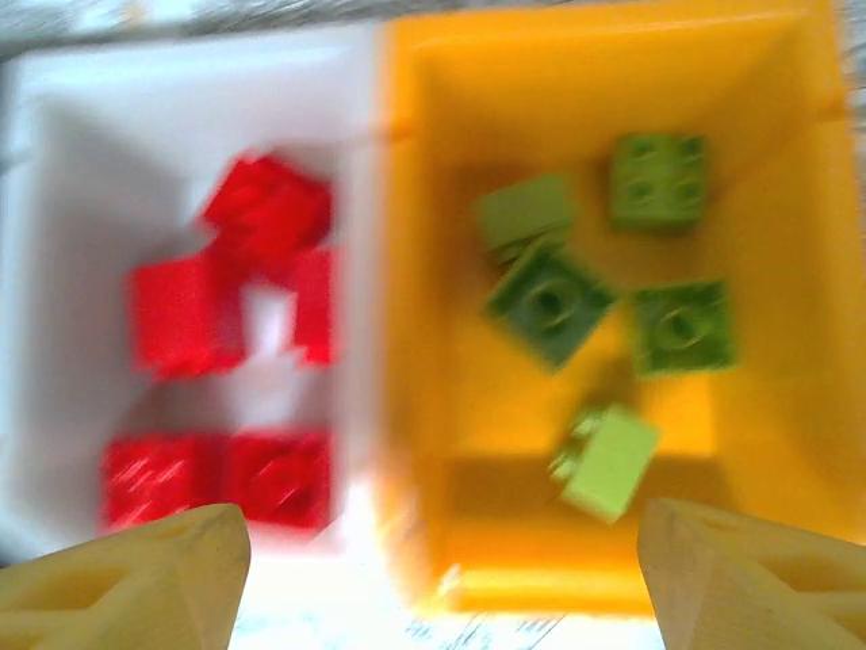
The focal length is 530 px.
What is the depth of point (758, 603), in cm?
6.1
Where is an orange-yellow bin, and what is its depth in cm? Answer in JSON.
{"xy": [506, 95], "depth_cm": 16.7}
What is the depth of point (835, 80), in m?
0.13
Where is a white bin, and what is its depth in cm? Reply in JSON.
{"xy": [125, 134], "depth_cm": 19.1}
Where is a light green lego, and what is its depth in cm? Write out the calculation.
Position in the image: (533, 209)
Edges: (482, 233), (573, 202)
Size in pixels = sqrt((573 - 482)^2 + (233 - 202)^2) = 96 px
Physical size ≈ 3.3 cm
Distance = focal length * physical size / size in pixels = 530 * 3.3 / 96 = 18.2 cm
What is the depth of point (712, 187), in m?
0.19
